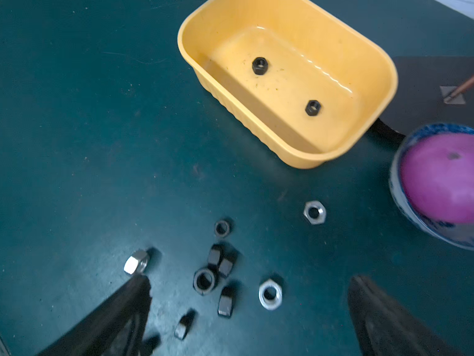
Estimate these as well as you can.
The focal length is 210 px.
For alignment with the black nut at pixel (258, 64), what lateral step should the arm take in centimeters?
right 1.9 centimetres
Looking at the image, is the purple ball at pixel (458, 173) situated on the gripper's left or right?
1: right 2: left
1
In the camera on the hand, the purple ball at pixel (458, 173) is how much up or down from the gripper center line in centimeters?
up 0.4 centimetres
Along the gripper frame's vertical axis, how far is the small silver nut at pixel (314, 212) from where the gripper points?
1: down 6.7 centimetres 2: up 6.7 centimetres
1
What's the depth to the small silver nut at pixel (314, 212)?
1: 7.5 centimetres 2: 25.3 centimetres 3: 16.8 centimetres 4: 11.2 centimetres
2
